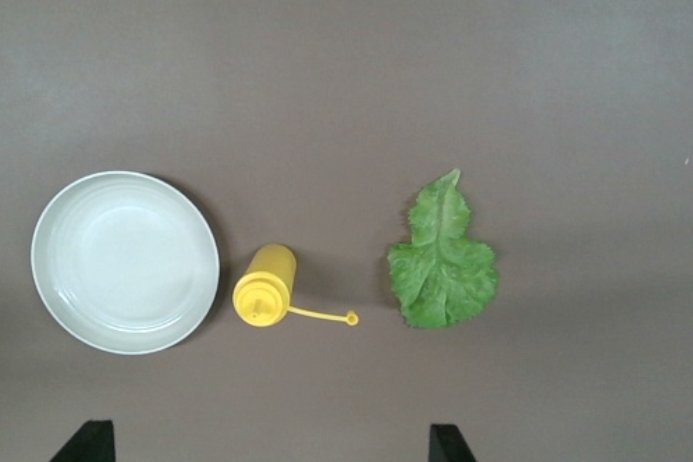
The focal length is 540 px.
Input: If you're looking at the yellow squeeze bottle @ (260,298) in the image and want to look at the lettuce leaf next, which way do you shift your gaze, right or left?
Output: right
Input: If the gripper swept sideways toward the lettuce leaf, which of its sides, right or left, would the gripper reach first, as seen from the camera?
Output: left
